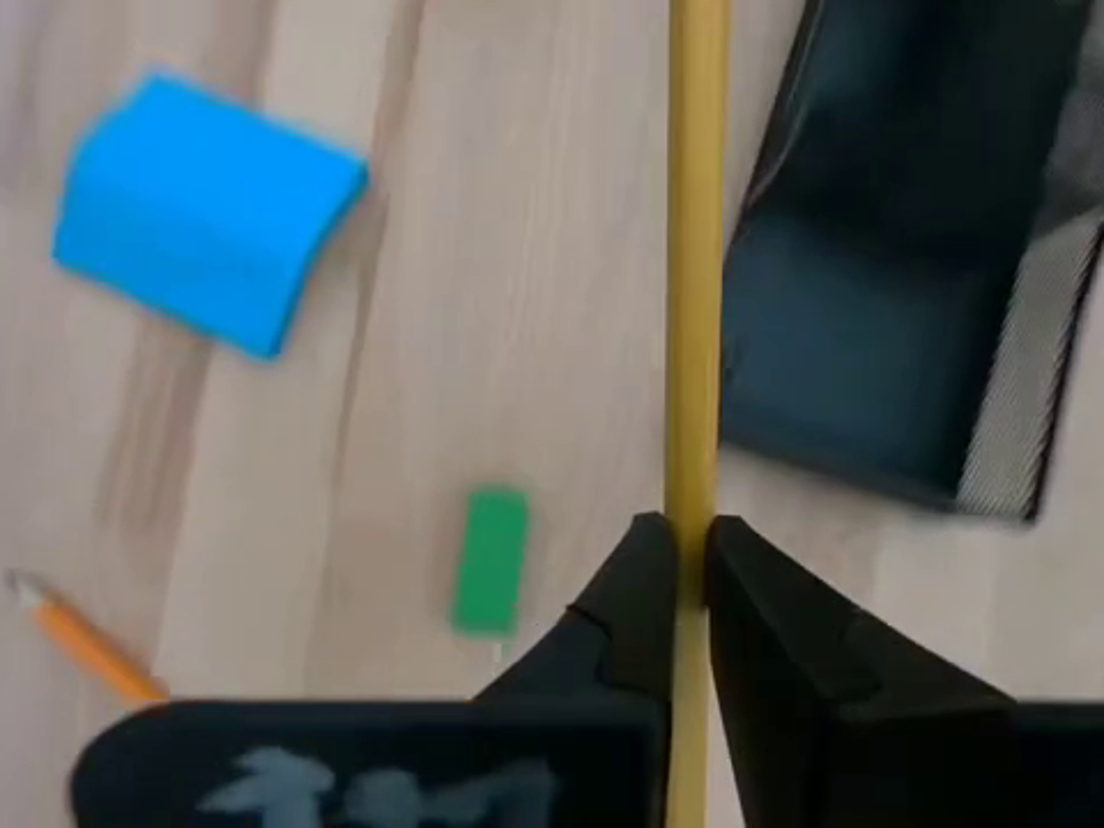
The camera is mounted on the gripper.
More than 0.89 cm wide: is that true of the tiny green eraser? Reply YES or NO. YES
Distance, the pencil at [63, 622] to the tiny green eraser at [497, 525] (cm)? 13.9 cm
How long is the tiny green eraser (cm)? 4.8 cm
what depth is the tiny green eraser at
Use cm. 24.5 cm
